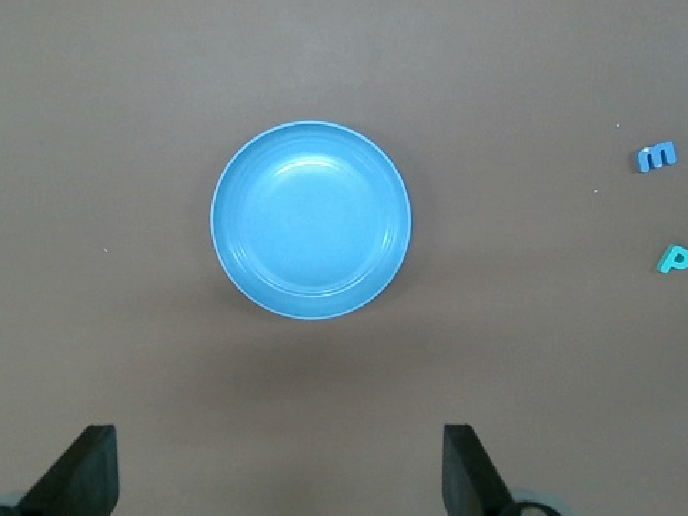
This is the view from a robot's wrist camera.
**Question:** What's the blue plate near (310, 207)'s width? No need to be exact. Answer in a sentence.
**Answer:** It measures about 20 cm.

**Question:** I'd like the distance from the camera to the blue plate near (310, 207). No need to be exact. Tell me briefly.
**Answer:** Close to 56 cm.

